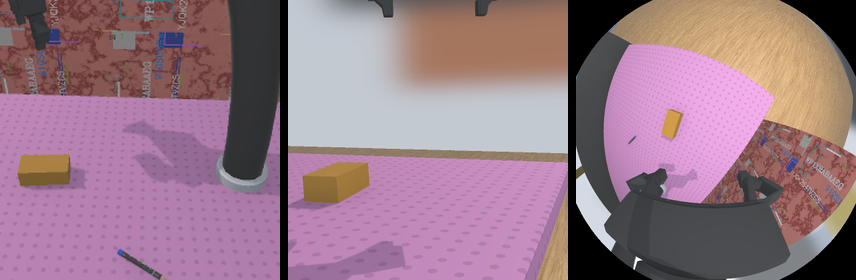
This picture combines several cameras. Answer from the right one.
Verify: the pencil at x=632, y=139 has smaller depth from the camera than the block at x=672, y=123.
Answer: No
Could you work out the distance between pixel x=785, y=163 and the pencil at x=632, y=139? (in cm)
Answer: 72.0 cm
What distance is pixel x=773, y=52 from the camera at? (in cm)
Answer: 69.8 cm
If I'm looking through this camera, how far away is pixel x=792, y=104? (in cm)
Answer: 91.1 cm
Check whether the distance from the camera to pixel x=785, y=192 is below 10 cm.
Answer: No
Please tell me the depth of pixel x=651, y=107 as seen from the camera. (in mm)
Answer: 276 mm
